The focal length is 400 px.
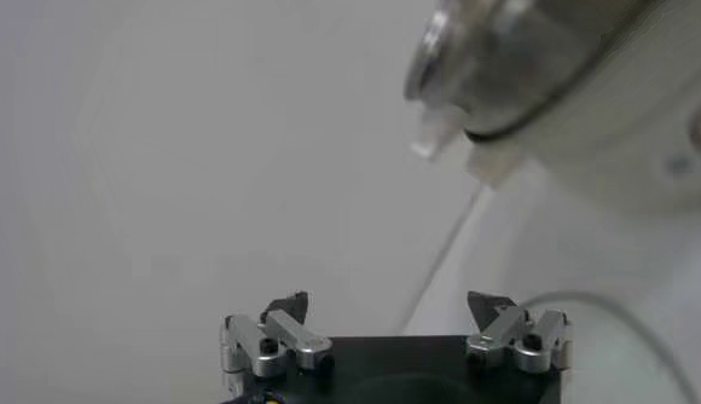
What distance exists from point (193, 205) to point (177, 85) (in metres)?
0.189

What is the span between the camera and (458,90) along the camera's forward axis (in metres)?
0.273

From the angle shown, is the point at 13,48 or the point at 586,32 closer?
the point at 586,32

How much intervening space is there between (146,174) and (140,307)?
0.772ft

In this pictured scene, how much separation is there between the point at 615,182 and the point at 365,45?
0.428 meters

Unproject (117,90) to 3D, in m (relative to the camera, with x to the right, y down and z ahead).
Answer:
(-0.357, -0.171, 0.622)

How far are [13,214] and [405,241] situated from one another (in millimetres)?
644

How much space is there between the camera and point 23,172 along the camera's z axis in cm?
64.8

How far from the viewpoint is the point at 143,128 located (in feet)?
2.085

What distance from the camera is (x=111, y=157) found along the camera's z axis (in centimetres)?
64.5

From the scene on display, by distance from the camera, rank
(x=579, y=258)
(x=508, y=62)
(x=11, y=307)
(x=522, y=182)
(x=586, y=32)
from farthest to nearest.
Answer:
(x=11, y=307) → (x=522, y=182) → (x=579, y=258) → (x=508, y=62) → (x=586, y=32)

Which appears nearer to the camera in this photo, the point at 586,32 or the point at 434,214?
the point at 586,32

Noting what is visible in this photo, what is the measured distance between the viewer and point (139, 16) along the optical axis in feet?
1.974

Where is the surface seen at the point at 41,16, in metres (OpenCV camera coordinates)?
(-0.455, -0.273, 0.603)

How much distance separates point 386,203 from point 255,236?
225mm

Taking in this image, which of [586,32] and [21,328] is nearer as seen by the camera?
[586,32]

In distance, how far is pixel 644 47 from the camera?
210 mm

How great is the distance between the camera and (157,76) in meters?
0.619

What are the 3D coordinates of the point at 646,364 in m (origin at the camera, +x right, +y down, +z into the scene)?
(0.207, 0.114, 0.265)

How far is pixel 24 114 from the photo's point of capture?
63.2cm

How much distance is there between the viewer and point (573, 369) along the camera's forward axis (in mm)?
319

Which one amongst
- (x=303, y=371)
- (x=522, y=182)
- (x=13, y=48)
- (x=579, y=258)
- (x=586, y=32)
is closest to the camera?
(x=303, y=371)

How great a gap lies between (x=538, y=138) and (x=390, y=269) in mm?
439
